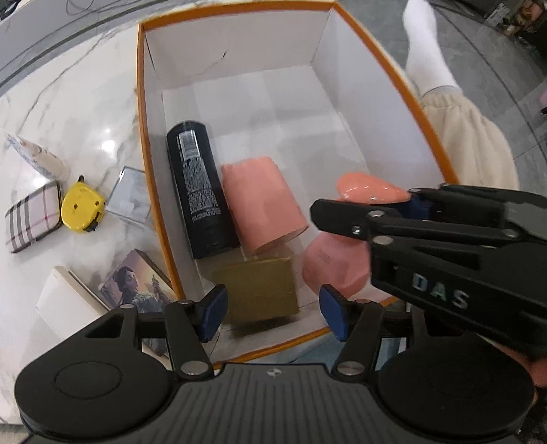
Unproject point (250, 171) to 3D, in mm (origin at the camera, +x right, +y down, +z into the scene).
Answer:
(-18, -41, 211)

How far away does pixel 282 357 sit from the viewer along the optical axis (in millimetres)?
222

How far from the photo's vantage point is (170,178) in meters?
0.22

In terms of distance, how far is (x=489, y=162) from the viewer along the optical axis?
20.9 centimetres

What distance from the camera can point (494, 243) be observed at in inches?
2.66

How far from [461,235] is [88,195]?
0.29 metres

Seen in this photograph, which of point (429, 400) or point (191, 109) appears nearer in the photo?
point (429, 400)

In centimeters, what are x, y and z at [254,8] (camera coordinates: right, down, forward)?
(-1.9, -21.8, 20.5)

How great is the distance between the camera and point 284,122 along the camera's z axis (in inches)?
11.30

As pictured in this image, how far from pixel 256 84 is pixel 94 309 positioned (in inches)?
11.96

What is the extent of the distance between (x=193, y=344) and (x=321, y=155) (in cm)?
25.1

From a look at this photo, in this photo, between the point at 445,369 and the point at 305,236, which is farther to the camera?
the point at 305,236

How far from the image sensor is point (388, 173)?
260 mm

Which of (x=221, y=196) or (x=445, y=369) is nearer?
(x=445, y=369)

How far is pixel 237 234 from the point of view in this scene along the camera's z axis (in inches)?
9.08

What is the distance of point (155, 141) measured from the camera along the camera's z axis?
0.18 metres

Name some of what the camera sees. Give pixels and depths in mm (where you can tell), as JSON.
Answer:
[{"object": "picture book", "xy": [137, 278], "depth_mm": 203}, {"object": "orange-rimmed white box", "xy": [145, 131], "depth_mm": 148}, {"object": "black can", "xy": [198, 189], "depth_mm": 220}, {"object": "marble table", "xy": [77, 97], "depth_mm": 266}, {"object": "yellow tape measure", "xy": [81, 211], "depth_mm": 214}, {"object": "olive block", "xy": [258, 289]}]

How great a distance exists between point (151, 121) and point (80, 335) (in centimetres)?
16.8
